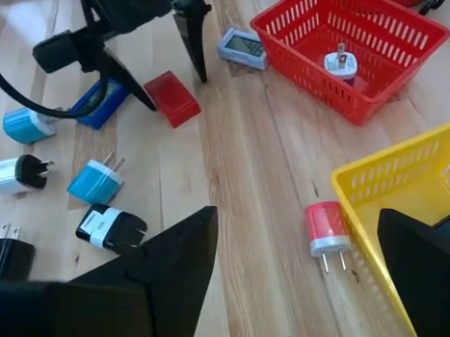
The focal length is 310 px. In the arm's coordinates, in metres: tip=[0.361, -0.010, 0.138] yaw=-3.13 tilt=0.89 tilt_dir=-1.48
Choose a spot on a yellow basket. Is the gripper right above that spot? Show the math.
Yellow basket: pixel (443, 198)
Spot straight below the gripper: (303, 290)
Offset right in the image ≈ 0.121 m
Offset up in the image ≈ 0.071 m
Image right, in the arm's axes = (cos(yaw), sin(yaw)) = (cos(-3.13), sin(-3.13)) = (-1.000, -0.012)
Image up, in the arm's axes = (-sin(yaw), cos(yaw)) = (0.012, -1.000)
Move = offset right × image right + offset up × image up = 0.121 × (-1.000, -0.012) + 0.071 × (0.012, -1.000) = (-0.120, -0.072) m
New position = tip + move = (0.361, -0.010) + (-0.120, -0.072) = (0.241, -0.082) m
Length of the move = √((-0.120)² + (-0.072)²) = 0.140 m
Lined up (within 0.02 m)? 0.140 ≥ 0.02, so no
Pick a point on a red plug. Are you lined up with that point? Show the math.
Red plug: pixel (325, 228)
Spot straight below the gripper: (303, 290)
Offset right in the image ≈ 0.018 m
Offset up in the image ≈ 0.039 m
Image right, in the arm's axes = (cos(yaw), sin(yaw)) = (cos(-3.13), sin(-3.13)) = (-1.000, -0.012)
Image up, in the arm's axes = (-sin(yaw), cos(yaw)) = (0.012, -1.000)
Move = offset right × image right + offset up × image up = 0.018 × (-1.000, -0.012) + 0.039 × (0.012, -1.000) = (-0.018, -0.039) m
New position = tip + move = (0.361, -0.010) + (-0.018, -0.039) = (0.343, -0.049) m
Length of the move = √((-0.018)² + (-0.039)²) = 0.043 m
Lined up (within 0.02 m)? 0.043 ≥ 0.02, so no
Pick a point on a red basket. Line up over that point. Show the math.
Red basket: pixel (352, 42)
Spot straight below the gripper: (303, 290)
Offset right in the image ≈ 0.069 m
Offset up in the image ≈ 0.266 m
Image right, in the arm's axes = (cos(yaw), sin(yaw)) = (cos(-3.13), sin(-3.13)) = (-1.000, -0.012)
Image up, in the arm's axes = (-sin(yaw), cos(yaw)) = (0.012, -1.000)
Move = offset right × image right + offset up × image up = 0.069 × (-1.000, -0.012) + 0.266 × (0.012, -1.000) = (-0.066, -0.267) m
New position = tip + move = (0.361, -0.010) + (-0.066, -0.267) = (0.295, -0.277) m
Length of the move = √((-0.066)² + (-0.267)²) = 0.275 m
Lined up before moving (within 0.02 m)? 0.275 ≥ 0.02, so no
